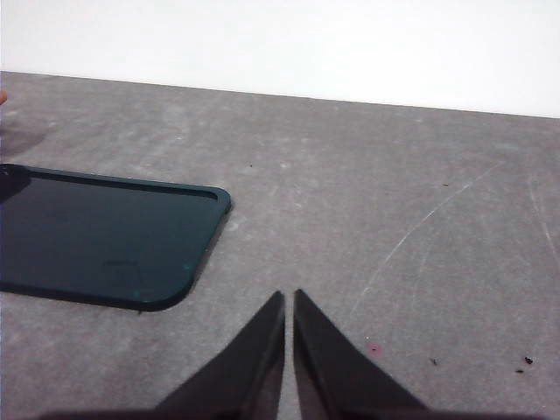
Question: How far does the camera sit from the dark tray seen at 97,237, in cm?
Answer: about 33.2 cm

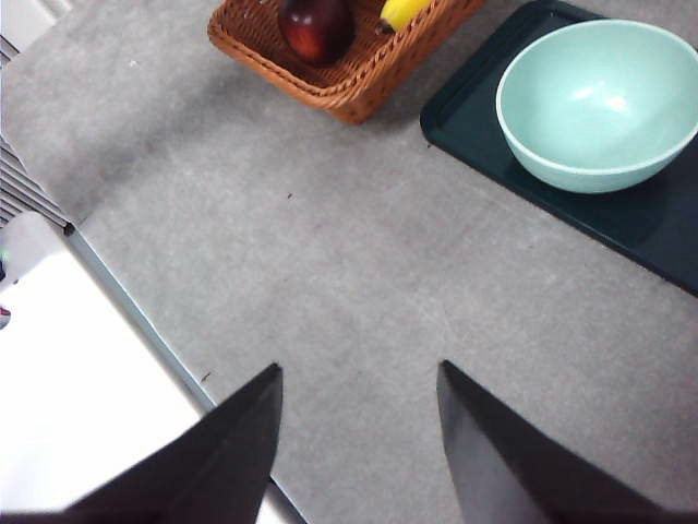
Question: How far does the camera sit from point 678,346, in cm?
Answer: about 28.3 cm

